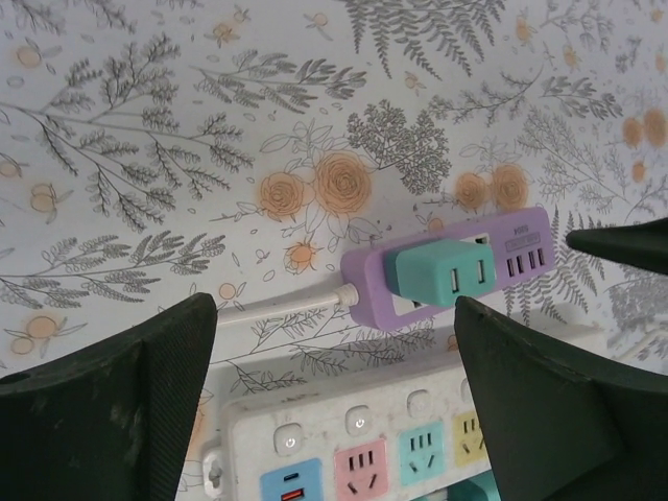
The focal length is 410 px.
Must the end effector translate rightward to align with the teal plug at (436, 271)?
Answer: yes
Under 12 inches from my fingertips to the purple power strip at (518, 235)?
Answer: yes
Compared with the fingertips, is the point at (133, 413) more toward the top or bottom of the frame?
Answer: bottom
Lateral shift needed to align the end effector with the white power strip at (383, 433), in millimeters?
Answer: 30 millimeters to the right
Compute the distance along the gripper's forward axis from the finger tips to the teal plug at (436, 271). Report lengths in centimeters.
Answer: about 4 centimeters
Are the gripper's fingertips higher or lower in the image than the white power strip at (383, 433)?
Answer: higher
